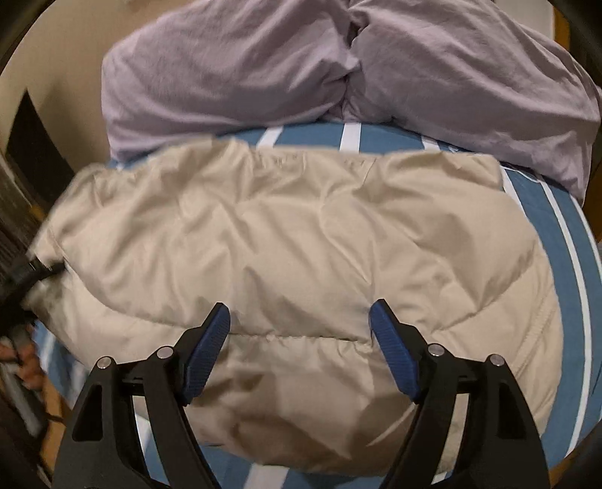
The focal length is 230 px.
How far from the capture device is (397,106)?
294 mm

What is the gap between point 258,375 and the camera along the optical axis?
0.335 ft

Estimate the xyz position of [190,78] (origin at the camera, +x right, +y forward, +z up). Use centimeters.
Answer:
(-19.4, 29.4, 28.9)

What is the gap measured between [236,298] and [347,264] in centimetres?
6.4

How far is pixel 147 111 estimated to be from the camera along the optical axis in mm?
334

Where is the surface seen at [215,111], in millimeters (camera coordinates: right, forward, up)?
(-152, 345, 236)

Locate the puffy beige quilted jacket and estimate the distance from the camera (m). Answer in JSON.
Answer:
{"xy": [301, 245], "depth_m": 0.134}

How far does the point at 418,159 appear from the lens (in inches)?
5.74

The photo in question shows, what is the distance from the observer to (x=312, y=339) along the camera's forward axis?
115 millimetres

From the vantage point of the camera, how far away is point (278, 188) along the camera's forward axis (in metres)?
0.165

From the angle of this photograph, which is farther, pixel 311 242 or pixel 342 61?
pixel 342 61

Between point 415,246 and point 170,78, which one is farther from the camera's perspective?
point 170,78

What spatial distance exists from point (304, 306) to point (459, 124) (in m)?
0.357

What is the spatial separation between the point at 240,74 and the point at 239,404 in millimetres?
408

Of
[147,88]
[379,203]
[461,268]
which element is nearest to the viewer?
[461,268]

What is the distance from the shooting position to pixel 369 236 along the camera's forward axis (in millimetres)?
135

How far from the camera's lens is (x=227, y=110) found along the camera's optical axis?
13.49 inches

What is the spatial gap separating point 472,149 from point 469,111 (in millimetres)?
72
